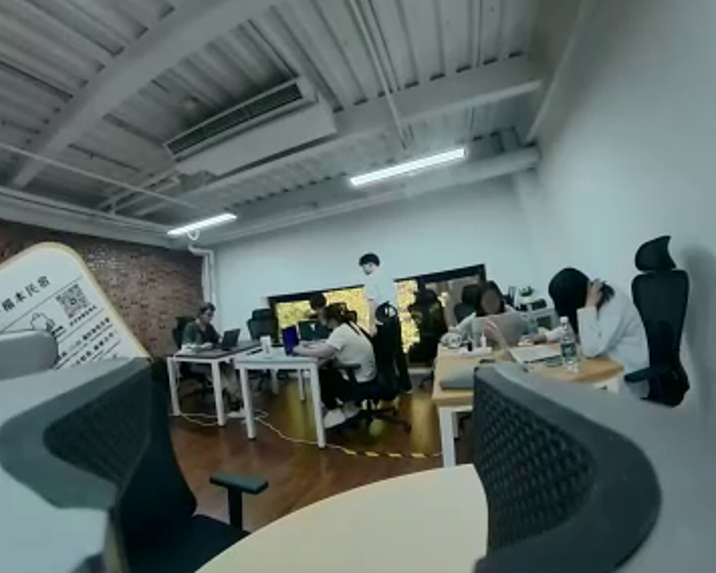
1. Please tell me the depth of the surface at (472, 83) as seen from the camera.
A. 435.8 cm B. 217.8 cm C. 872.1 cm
B.
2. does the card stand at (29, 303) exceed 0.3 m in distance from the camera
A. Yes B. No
B.
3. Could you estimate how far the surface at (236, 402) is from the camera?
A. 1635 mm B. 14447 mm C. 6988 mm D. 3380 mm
D.
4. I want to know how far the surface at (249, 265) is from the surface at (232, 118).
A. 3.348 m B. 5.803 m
A.
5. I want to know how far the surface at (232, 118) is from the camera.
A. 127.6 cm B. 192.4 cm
B.
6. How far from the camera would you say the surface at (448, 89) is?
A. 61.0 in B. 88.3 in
B.
